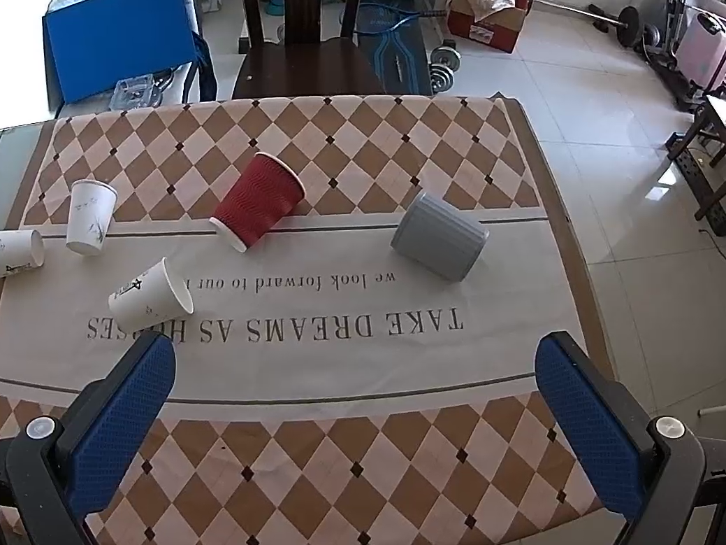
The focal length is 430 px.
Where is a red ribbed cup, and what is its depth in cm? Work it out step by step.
Position in the image: (267, 192)
Opposite edges: (226, 239), (287, 166)
Size in pixels = √((287 - 226)² + (239 - 166)²) = 95 px
Real size ≈ 12.0 cm
Distance from the camera = focal length · real size / size in pixels = 430 · 12.0 / 95 = 54.3 cm
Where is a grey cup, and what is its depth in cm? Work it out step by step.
Position in the image: (437, 236)
Opposite edges: (402, 216), (477, 257)
Size in pixels = √((477 - 402)² + (257 - 216)²) = 85 px
Real size ≈ 10.4 cm
Distance from the camera = focal length · real size / size in pixels = 430 · 10.4 / 85 = 52.6 cm
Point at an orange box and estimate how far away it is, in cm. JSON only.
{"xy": [496, 31], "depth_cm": 205.1}
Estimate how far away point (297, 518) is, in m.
0.382
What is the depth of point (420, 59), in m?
1.787
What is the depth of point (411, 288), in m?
0.551
